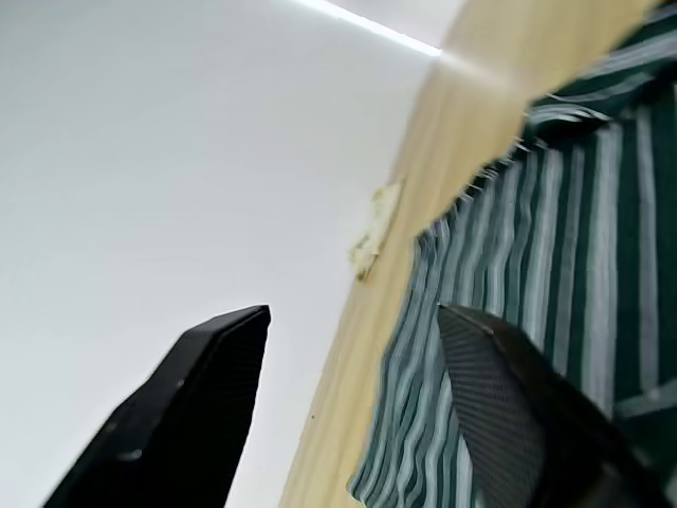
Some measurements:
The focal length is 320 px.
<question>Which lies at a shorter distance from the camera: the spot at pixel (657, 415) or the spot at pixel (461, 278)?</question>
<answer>The spot at pixel (657, 415).</answer>
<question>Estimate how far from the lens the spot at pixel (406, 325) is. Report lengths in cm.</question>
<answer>34.4 centimeters.</answer>
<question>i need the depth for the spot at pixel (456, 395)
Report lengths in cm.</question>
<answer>9.2 centimeters.</answer>
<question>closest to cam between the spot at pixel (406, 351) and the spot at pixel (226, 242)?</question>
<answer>The spot at pixel (406, 351).</answer>
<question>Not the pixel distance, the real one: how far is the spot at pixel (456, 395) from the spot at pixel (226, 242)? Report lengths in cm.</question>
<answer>66.0 centimeters.</answer>
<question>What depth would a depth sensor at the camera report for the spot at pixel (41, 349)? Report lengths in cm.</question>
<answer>55.5 centimeters.</answer>
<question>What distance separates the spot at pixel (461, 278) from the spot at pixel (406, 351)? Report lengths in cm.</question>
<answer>10.3 centimeters.</answer>
